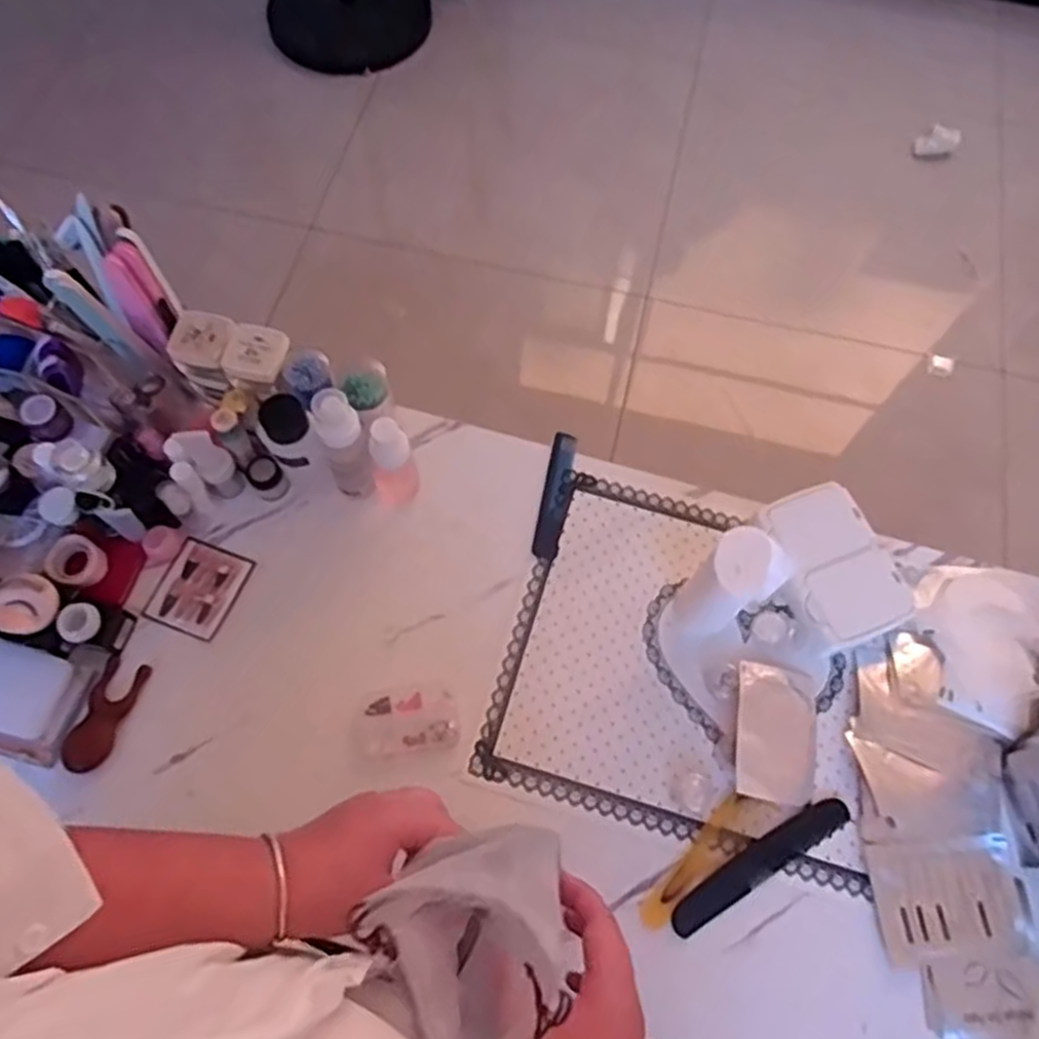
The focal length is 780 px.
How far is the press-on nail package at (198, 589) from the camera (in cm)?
67.9
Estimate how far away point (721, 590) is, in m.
0.601
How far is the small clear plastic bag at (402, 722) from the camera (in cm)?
63.6
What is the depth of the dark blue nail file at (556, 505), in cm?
72.3
